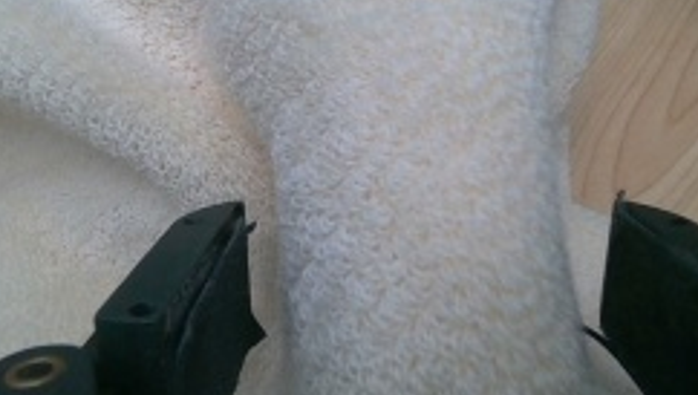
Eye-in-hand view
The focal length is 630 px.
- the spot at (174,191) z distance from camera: 12 cm.
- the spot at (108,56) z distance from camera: 12 cm.
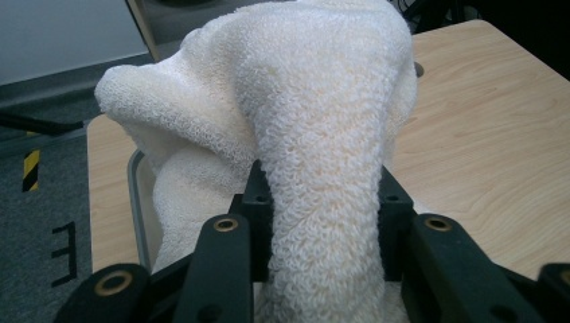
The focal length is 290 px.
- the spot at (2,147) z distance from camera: 114 cm.
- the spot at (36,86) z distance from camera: 128 cm.
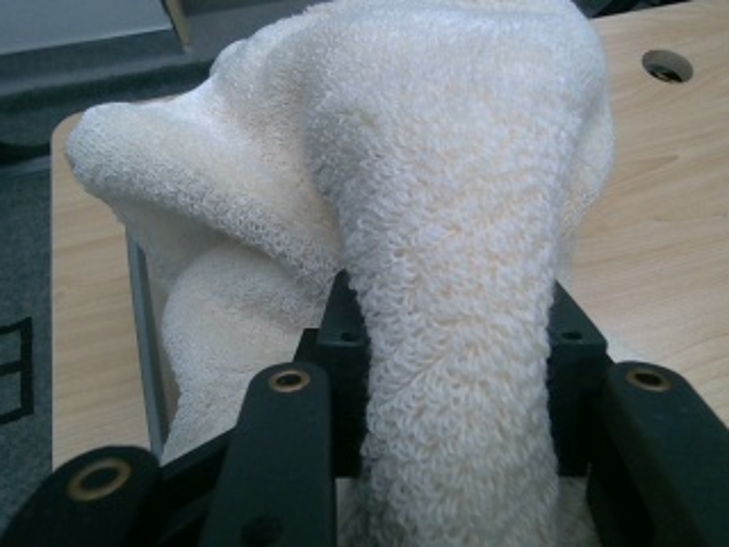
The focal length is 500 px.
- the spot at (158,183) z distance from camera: 13 cm.
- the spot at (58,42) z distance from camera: 128 cm.
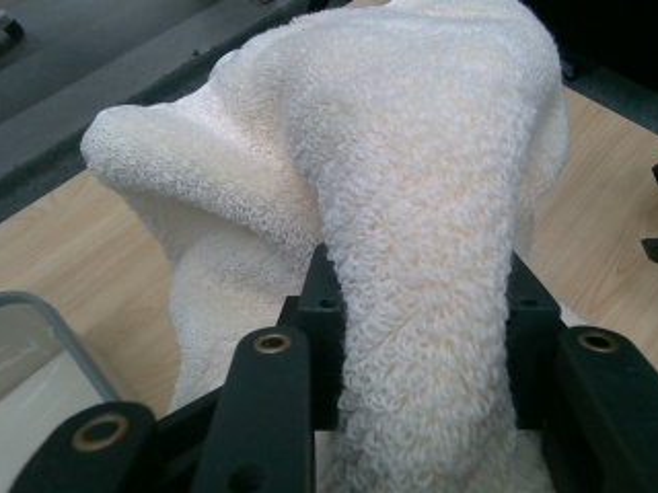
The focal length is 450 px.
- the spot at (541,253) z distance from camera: 39 cm.
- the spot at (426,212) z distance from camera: 8 cm.
